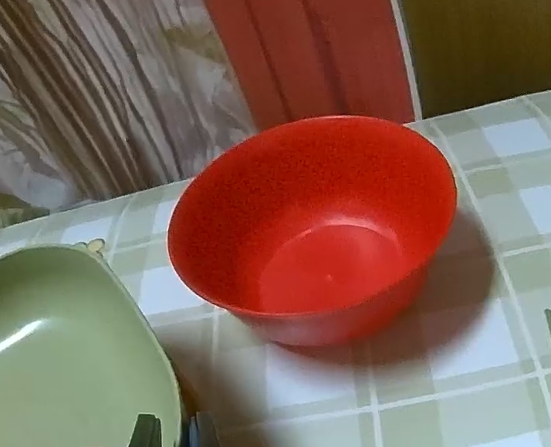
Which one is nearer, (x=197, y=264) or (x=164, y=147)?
(x=197, y=264)

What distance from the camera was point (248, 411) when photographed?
0.732ft

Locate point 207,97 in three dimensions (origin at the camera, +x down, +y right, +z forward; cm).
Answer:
(-8.2, -4.2, 36.6)

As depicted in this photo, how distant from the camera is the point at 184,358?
252 mm

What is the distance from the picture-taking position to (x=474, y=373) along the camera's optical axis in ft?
0.69

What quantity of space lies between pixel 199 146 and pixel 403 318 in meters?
0.21

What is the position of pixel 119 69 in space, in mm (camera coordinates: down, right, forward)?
(-100, -96, 350)

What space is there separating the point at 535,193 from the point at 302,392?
154 mm

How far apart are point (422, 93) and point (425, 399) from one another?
0.22m

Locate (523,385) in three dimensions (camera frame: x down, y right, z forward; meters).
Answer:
(0.058, 0.096, 0.199)

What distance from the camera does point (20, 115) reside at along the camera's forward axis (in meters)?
0.37

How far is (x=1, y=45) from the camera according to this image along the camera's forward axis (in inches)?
12.82

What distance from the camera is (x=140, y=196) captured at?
375mm

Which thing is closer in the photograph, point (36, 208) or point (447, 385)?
point (447, 385)

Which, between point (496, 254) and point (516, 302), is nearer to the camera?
point (516, 302)

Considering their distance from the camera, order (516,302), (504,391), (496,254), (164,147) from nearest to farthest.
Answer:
(504,391) → (516,302) → (496,254) → (164,147)

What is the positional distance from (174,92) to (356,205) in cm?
15.4

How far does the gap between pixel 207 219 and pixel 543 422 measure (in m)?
0.17

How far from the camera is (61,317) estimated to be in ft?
0.70

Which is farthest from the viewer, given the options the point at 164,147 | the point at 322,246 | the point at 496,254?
the point at 164,147

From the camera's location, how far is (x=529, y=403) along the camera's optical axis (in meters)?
0.19

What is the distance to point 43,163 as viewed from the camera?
40.1cm

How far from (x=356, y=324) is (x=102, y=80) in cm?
24.3
